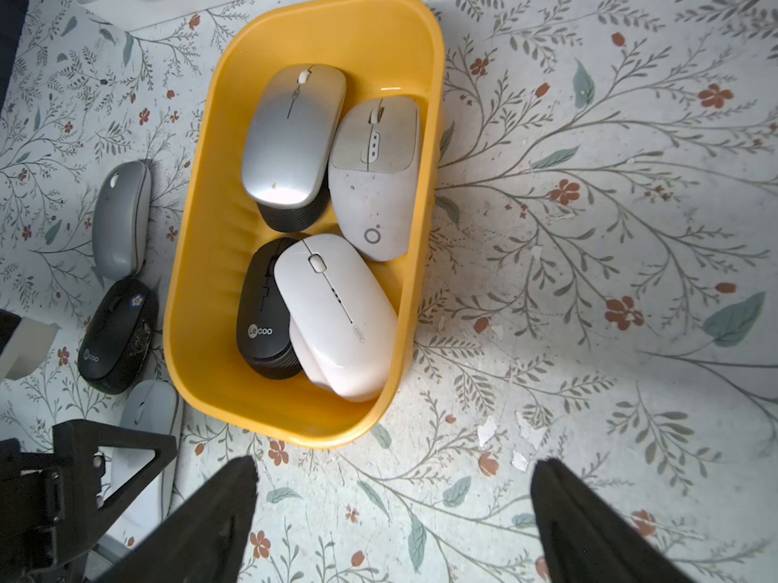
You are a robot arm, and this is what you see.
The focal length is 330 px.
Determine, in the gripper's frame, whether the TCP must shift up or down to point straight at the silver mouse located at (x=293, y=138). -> Up
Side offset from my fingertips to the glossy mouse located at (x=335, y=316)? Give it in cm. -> Left by 3.9 centimetres
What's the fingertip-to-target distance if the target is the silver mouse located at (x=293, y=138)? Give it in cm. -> 19.9 centimetres
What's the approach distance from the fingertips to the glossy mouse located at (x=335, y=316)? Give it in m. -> 0.108 metres
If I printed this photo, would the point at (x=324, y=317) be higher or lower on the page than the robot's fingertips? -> Higher
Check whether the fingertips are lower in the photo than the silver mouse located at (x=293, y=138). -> Yes
